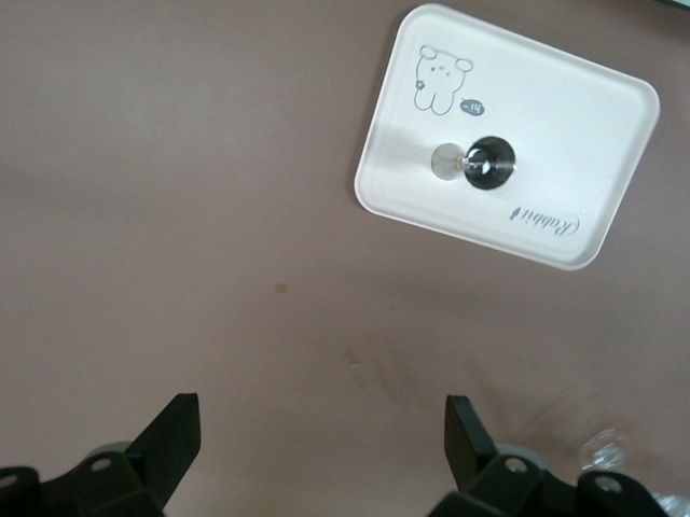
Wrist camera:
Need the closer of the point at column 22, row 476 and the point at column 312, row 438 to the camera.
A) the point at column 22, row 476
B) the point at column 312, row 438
A)
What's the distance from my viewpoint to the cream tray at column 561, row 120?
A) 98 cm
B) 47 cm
B)
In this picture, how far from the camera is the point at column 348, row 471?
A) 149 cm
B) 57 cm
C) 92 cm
B)
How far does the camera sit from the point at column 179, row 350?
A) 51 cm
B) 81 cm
A)
